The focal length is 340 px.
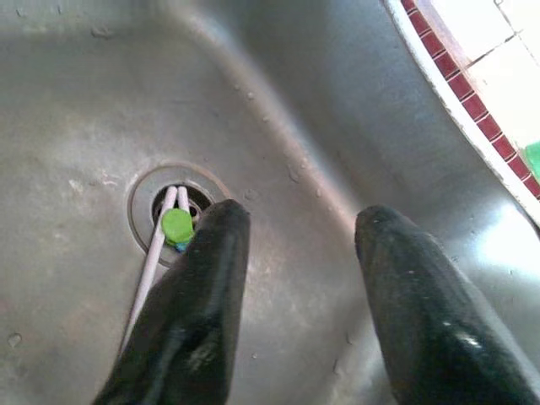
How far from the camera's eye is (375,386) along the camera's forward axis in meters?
0.257

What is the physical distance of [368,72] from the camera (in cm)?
26.0

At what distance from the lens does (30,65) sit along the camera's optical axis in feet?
0.769

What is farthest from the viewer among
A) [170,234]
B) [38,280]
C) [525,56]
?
[525,56]

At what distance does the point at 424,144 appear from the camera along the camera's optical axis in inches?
10.15

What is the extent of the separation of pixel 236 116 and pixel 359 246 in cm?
24.9

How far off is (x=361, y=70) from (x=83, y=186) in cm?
22.3

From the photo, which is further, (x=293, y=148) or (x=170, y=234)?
(x=293, y=148)

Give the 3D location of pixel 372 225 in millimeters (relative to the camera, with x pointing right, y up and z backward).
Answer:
(27, -7, -87)

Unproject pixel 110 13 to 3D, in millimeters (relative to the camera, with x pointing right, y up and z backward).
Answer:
(-125, 145, -266)

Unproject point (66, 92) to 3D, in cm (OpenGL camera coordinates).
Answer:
(-14.8, 7.6, -24.5)

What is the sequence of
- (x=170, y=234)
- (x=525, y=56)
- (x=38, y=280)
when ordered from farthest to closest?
1. (x=525, y=56)
2. (x=170, y=234)
3. (x=38, y=280)

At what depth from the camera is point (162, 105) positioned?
11.04 inches

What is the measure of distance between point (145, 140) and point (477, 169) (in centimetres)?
25.3

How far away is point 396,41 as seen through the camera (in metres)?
0.242

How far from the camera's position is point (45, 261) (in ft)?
0.678

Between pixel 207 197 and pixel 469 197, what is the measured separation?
0.671 feet

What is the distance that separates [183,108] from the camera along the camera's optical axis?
0.951ft

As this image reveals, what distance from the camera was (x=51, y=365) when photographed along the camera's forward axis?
188mm

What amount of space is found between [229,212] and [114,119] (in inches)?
8.29

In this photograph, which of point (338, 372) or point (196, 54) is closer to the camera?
point (338, 372)

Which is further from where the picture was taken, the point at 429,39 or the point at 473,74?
the point at 473,74

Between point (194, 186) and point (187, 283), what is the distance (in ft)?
0.713
